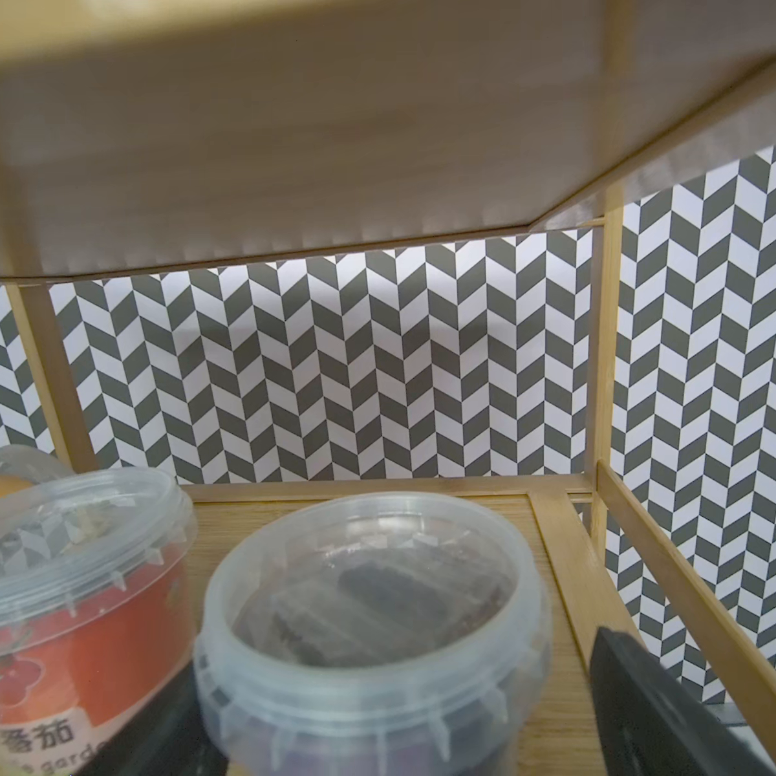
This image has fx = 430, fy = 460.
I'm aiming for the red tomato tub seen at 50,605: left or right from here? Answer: left
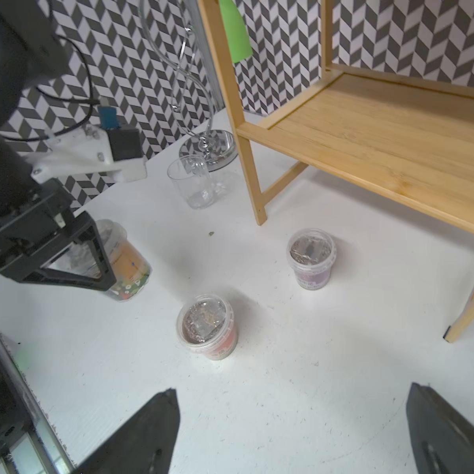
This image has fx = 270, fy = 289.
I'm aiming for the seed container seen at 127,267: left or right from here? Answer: left
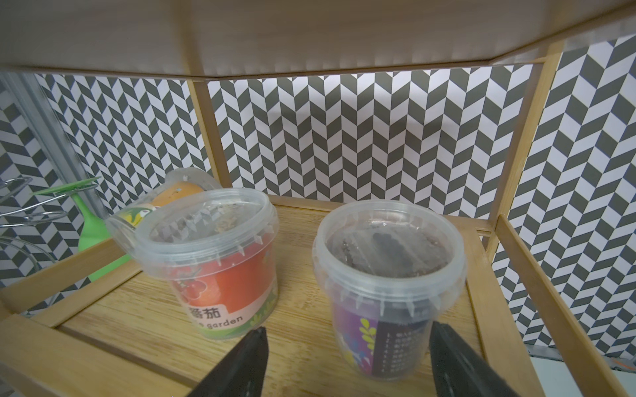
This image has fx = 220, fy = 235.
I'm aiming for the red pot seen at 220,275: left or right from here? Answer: left
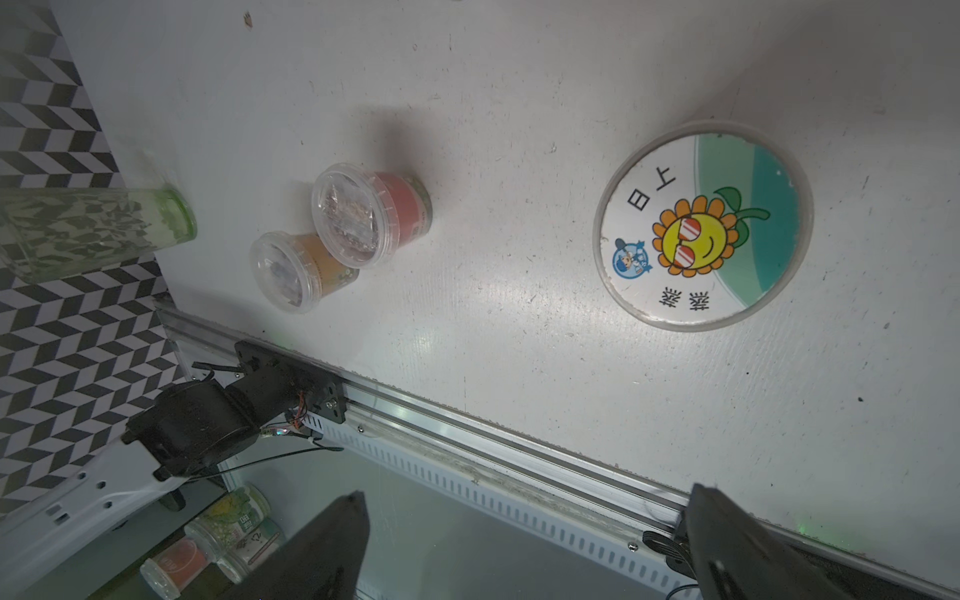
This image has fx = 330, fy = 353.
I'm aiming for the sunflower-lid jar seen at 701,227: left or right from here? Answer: right
